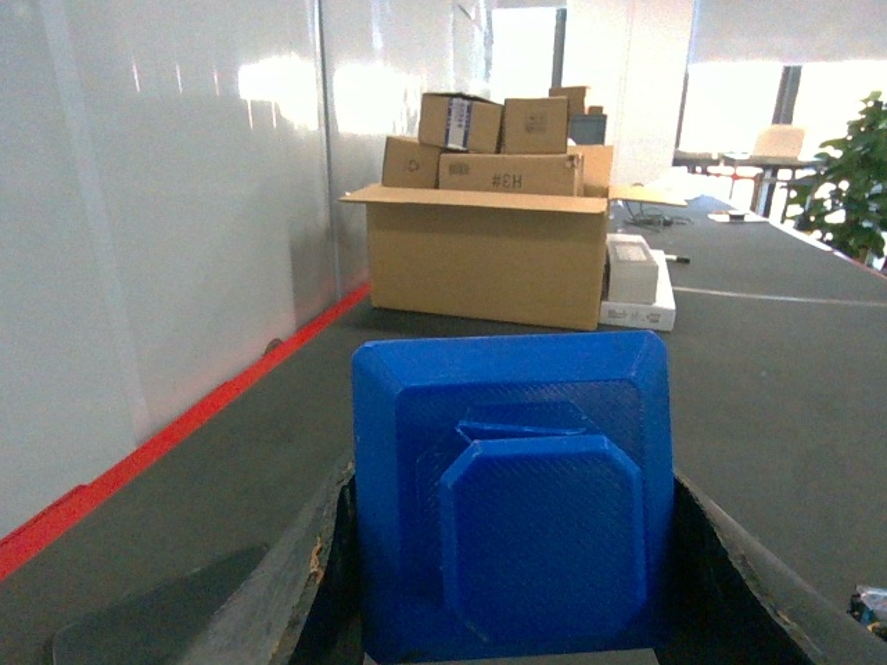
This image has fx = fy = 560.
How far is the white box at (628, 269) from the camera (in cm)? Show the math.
Physical size ≈ 9.1 cm
Opposite edges: (609, 269), (657, 269)
Size in pixels = 657 - 609 = 48 px
Distance from the camera = focal length · physical size / size in pixels = 560 · 9.1 / 48 = 106.2 cm
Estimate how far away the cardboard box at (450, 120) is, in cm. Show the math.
Physical size ≈ 15.6 cm
Opposite edges: (421, 117), (500, 127)
Size in pixels = √((500 - 421)² + (127 - 117)²) = 80 px
Distance from the camera = focal length · physical size / size in pixels = 560 · 15.6 / 80 = 109.2 cm
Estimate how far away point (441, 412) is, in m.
0.073
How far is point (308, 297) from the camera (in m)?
1.125
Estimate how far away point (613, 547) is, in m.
0.073
